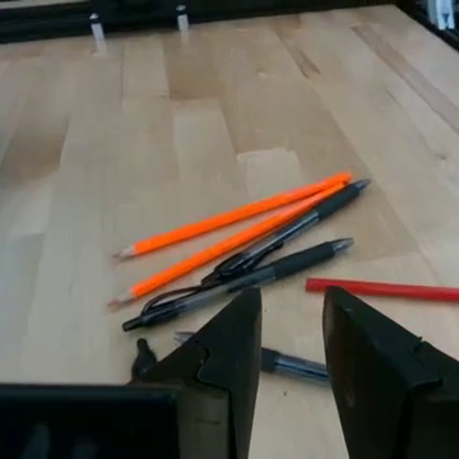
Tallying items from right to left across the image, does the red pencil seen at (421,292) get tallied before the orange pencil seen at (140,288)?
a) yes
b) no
a
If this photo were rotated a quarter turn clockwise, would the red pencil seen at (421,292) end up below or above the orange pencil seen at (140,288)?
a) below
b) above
a
